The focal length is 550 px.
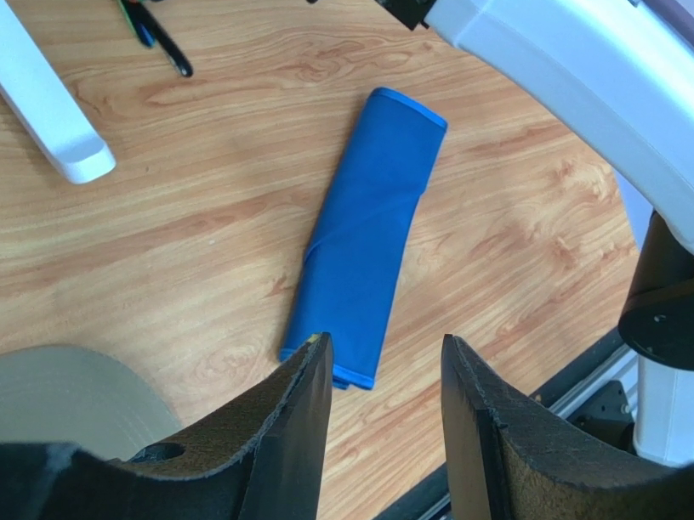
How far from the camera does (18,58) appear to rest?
1.098 feet

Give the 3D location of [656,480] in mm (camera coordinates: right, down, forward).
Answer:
(21, 15, 34)

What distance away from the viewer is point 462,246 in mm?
538

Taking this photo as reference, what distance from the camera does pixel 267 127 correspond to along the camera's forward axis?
17.46 inches

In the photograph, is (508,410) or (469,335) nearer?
(508,410)

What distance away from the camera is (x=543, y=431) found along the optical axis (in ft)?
0.266

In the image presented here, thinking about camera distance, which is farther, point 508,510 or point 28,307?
point 28,307

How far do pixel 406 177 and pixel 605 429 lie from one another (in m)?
0.332

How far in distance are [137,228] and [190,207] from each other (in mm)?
39

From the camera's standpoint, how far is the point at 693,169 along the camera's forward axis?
0.226m

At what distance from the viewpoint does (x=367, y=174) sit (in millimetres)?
461

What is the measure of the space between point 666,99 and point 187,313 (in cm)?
31.3

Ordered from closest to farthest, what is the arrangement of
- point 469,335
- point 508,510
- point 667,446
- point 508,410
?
1. point 508,510
2. point 508,410
3. point 667,446
4. point 469,335

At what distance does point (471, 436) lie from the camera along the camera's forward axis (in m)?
0.087

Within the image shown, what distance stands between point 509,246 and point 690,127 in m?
0.364

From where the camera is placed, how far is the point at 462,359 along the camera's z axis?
119 mm

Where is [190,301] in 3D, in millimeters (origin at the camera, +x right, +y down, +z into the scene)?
(-108, 29, 391)

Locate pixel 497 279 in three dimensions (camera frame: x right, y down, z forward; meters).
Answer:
(0.156, 0.020, 0.558)

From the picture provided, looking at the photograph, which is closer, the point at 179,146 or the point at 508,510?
the point at 508,510

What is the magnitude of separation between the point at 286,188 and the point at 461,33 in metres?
0.241

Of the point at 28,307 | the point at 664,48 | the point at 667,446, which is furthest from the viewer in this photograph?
the point at 667,446

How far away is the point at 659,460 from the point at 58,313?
469 mm

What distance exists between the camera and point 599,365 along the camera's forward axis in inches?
24.88
